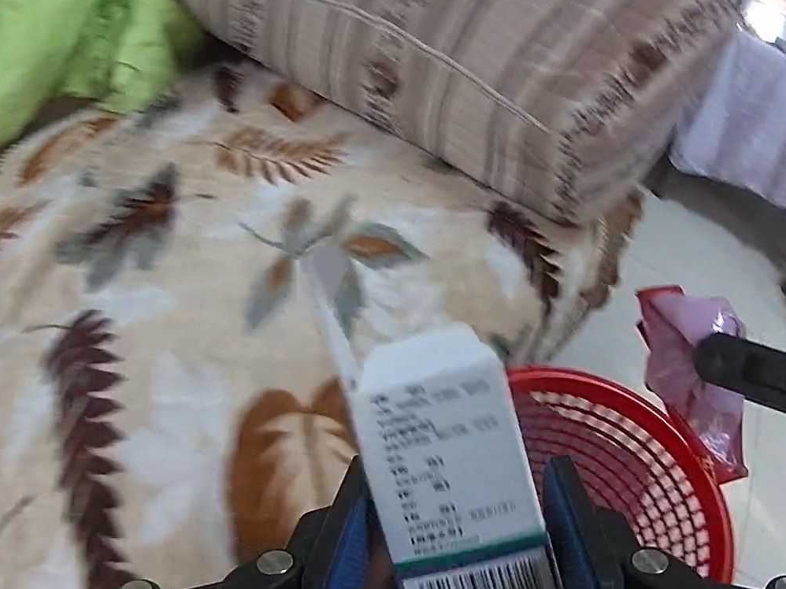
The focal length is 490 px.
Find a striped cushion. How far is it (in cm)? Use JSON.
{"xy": [502, 12], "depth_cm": 36.5}
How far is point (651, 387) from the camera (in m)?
0.179
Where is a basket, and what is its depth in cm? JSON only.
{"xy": [642, 464], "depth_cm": 33.2}
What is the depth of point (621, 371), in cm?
101.5
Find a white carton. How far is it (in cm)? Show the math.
Pixel: (431, 403)
Edge pixels: (370, 487), (522, 443)
Size in pixels = sqrt((522 - 370)^2 + (487 - 443)^2) = 158 px
Real size: about 3.4 cm
Distance = focal length * real size / size in pixels = 490 * 3.4 / 158 = 10.5 cm
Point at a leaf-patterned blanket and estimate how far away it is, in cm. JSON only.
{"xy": [147, 414], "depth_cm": 22.8}
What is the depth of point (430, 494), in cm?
9.8
